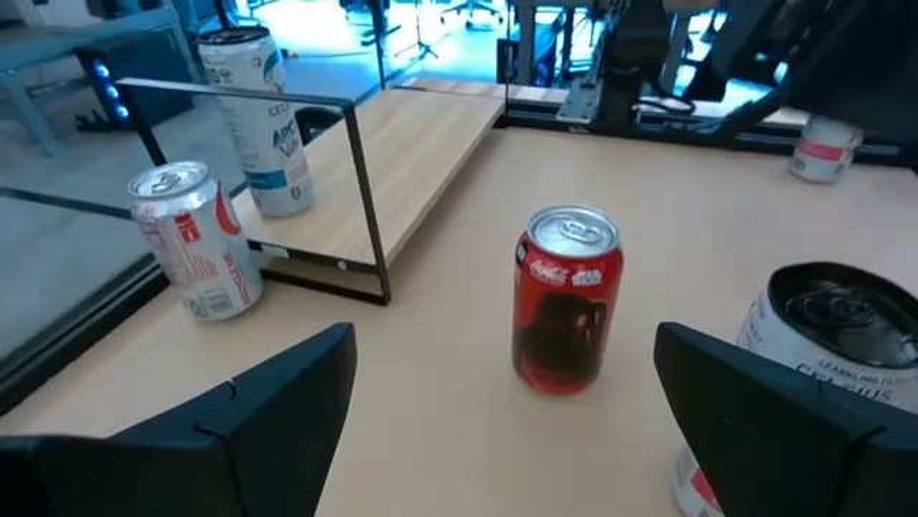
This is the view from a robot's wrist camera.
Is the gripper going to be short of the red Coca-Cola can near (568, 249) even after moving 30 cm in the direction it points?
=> Nope.
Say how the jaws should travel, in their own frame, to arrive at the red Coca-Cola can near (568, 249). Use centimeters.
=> Right: 5.1 cm, then down: 2.9 cm, then forward: 16.2 cm.
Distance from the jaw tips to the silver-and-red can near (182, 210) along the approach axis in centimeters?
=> 23.5 cm.
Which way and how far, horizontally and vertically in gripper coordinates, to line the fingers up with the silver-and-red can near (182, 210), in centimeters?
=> Left: 21.7 cm, then down: 2.3 cm.
